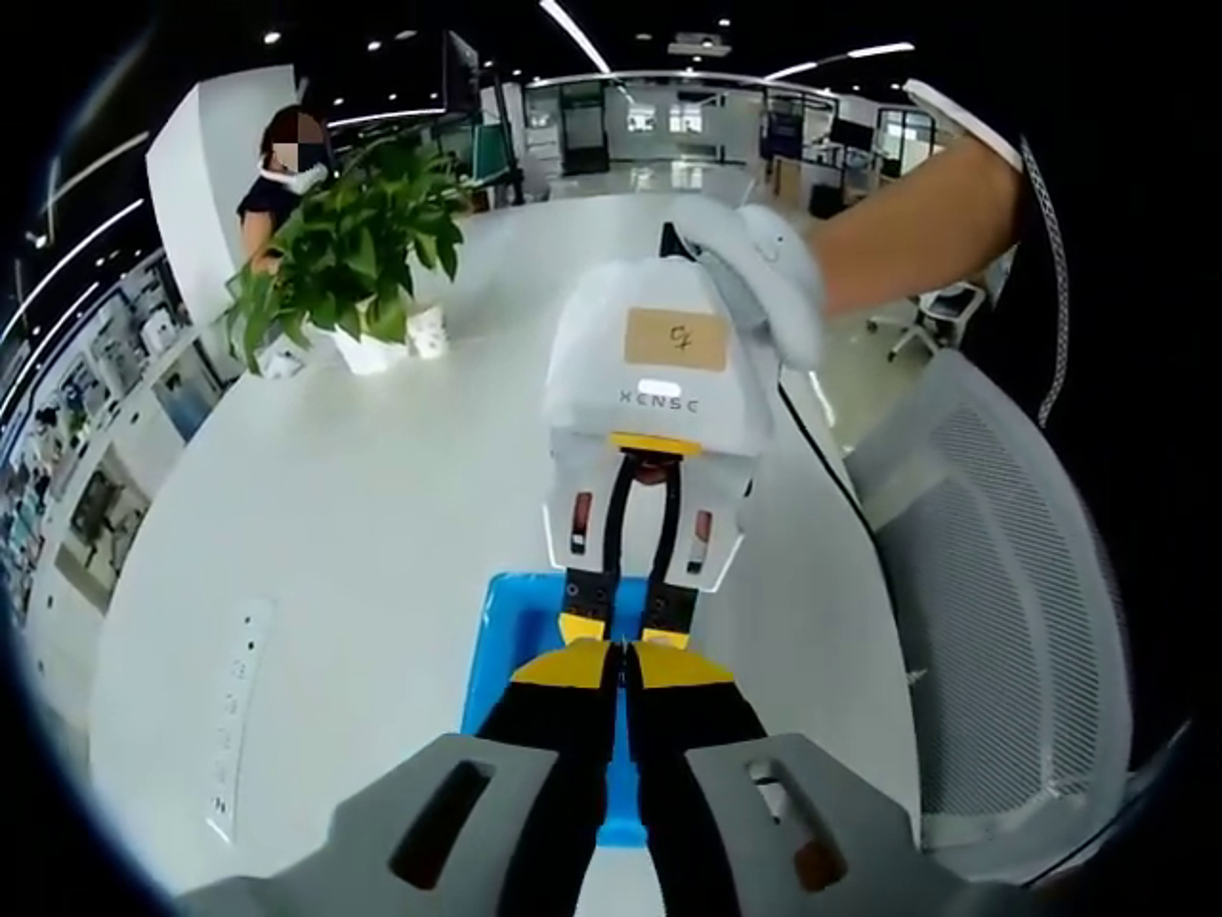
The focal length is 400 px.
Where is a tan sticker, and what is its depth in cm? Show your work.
Location: (663, 339)
Opposite edges: (627, 335), (726, 344)
Apparent size = sqrt((726 - 627)^2 + (344 - 335)^2) = 99 px
Actual size ≈ 2.4 cm
Depth = focal length * actual size / apparent size = 400 * 2.4 / 99 = 9.7 cm
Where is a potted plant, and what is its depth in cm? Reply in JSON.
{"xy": [340, 281], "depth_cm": 39.5}
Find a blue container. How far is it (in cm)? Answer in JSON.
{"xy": [520, 629], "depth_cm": 26.9}
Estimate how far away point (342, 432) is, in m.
0.451
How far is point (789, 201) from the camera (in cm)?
397.4
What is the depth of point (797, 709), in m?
0.219
